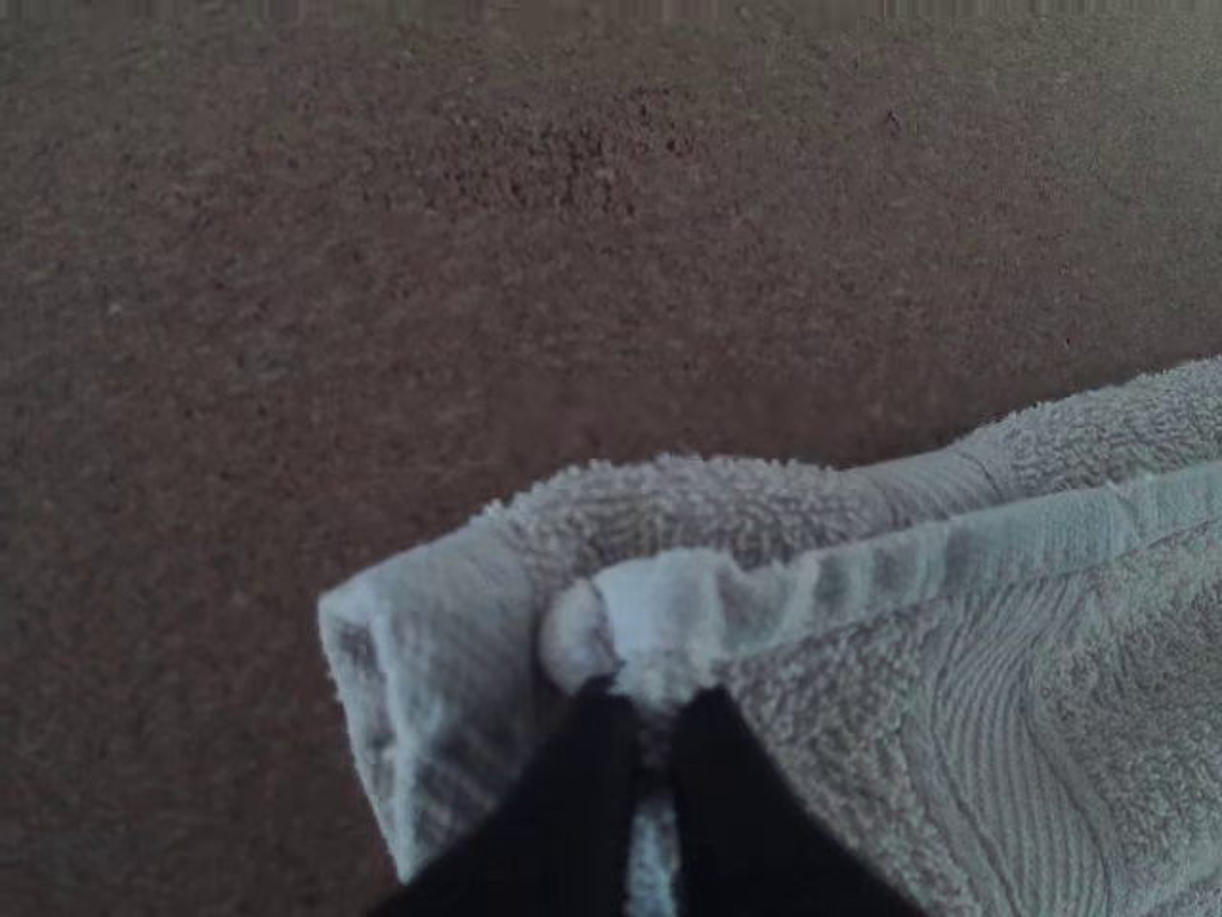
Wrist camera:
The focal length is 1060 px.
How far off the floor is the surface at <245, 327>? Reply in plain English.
Its height is 0.0 inches.

